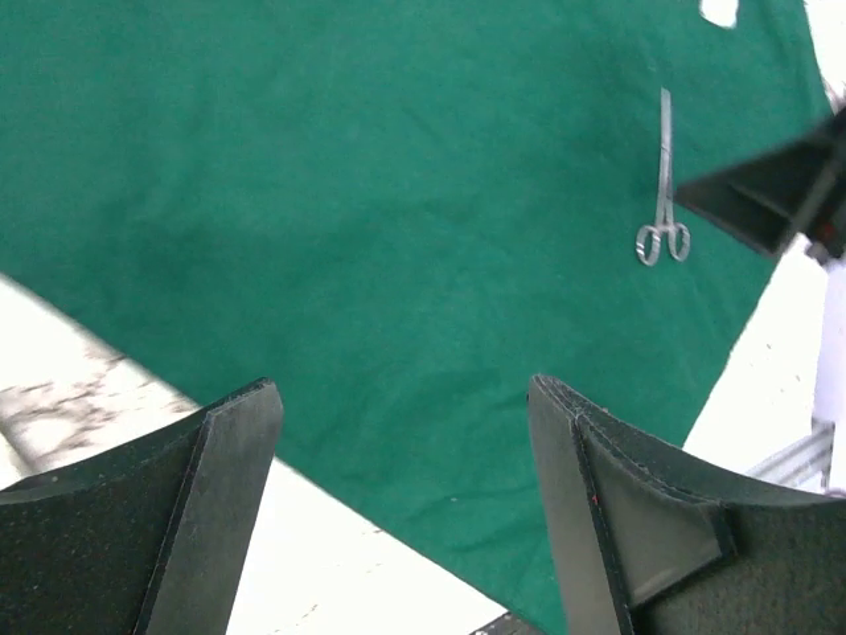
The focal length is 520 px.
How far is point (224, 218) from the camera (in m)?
0.212
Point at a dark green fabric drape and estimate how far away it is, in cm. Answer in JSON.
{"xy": [377, 205], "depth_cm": 25.3}
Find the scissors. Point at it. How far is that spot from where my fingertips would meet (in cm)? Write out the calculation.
Where the fingertips would meet: pixel (402, 389), depth ≈ 14.9 cm
Scissors: pixel (677, 232), depth ≈ 40.8 cm
Ahead = object depth − fingertip depth = 40.8 − 14.9 = 25.9 cm
Right of the fingertips ≈ 20.5 cm
Down from the fingertips ≈ -9.2 cm
Distance = √(ahead² + right² + down²) = √(25.9² + 20.5² + (-9.2)²) = 34.3 cm
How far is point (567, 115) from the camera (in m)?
0.321
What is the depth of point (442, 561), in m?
0.310
